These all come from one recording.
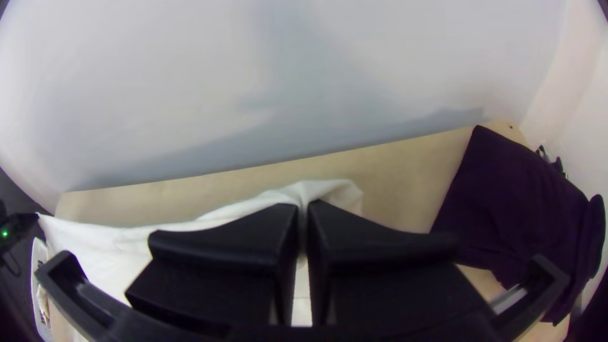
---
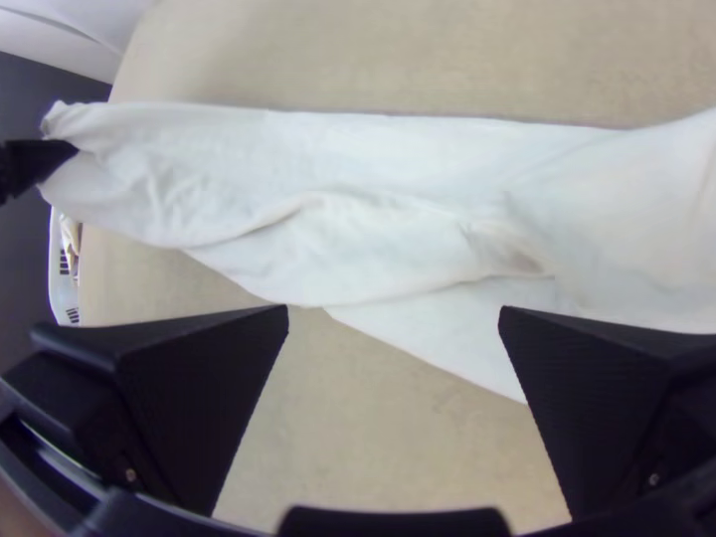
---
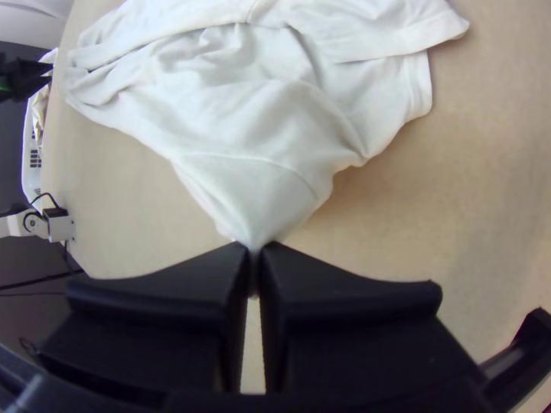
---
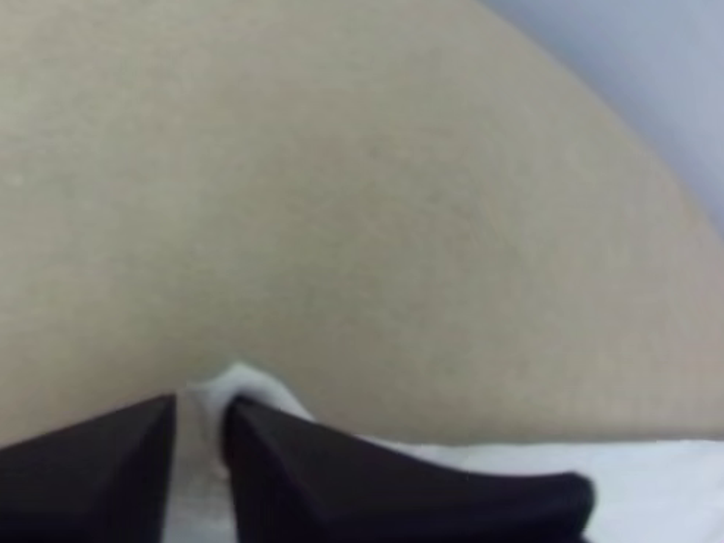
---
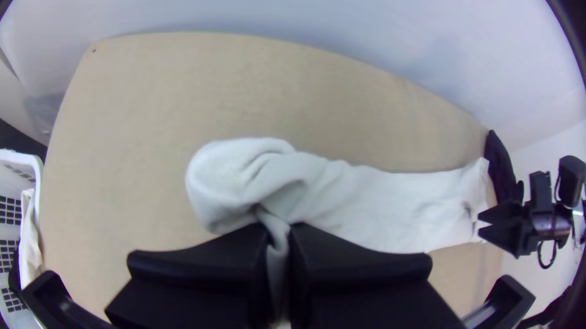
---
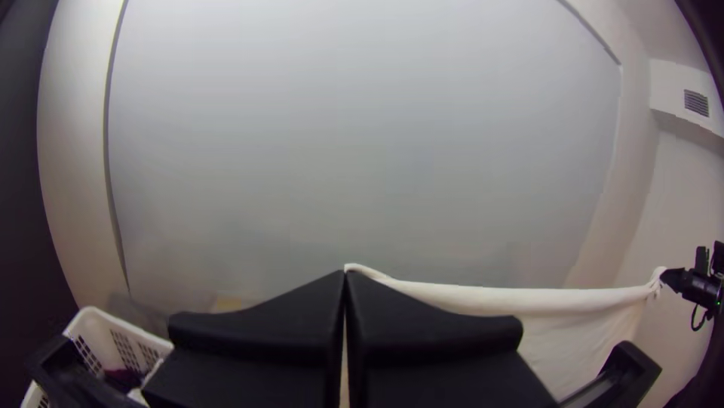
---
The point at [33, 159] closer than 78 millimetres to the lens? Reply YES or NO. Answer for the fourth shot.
NO.
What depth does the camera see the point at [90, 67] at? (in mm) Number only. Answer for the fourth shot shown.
136
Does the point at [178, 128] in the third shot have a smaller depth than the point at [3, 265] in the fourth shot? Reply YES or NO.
NO.
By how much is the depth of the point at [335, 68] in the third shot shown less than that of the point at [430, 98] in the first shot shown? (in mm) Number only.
119
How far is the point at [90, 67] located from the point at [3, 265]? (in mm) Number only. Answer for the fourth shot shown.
71
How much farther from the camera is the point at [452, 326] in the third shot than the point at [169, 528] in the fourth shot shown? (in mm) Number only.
57
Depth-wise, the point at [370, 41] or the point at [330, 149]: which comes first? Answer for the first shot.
point at [370, 41]
